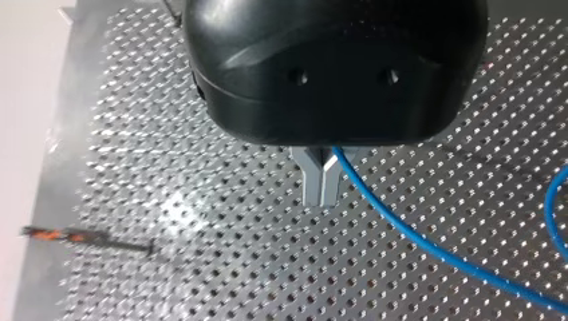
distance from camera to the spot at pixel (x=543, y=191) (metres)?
0.421 metres, roughly.

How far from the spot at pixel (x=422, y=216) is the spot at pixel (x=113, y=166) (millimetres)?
Somewhere around 343 millimetres.

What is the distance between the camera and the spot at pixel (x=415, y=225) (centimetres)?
Somewhere near 42.1 centimetres.

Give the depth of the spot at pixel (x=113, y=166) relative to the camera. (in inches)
It's about 18.2 inches away.

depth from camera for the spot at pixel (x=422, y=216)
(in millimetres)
It's 424 millimetres away.

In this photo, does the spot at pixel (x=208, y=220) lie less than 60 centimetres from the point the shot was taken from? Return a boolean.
True

